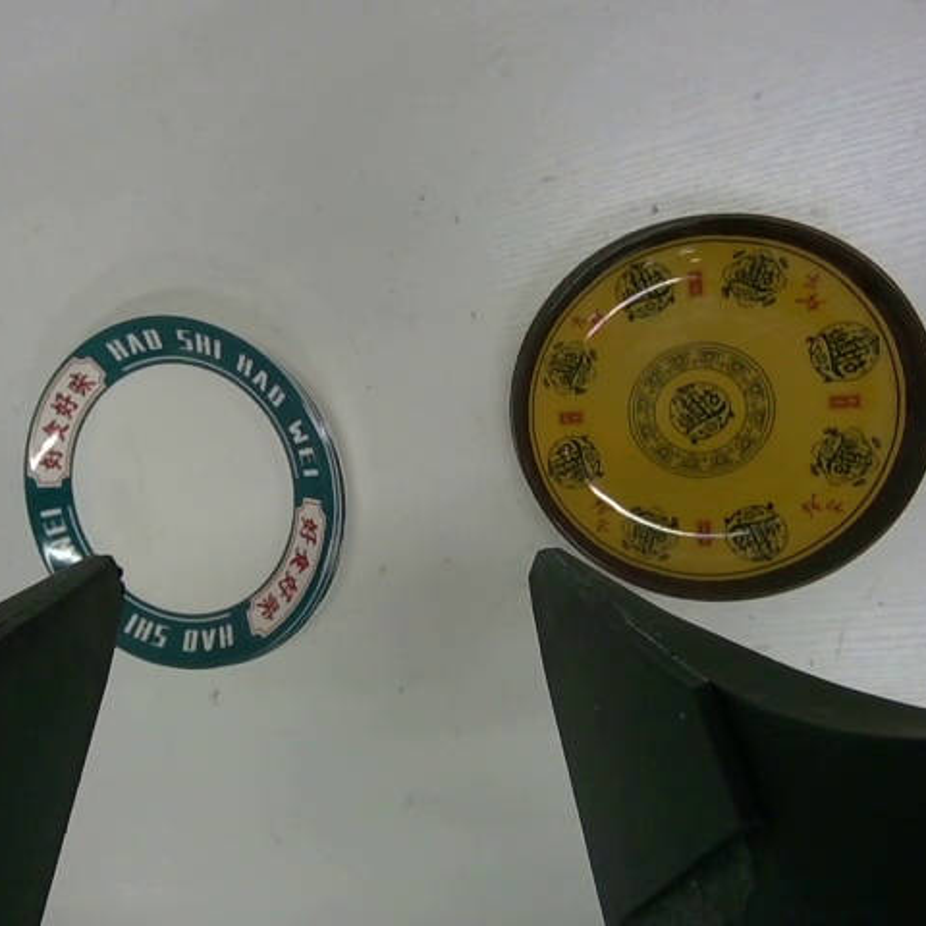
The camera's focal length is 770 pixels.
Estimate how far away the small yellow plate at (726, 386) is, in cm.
30.6
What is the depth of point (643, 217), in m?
0.320
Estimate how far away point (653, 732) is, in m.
0.090
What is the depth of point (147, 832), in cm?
45.0
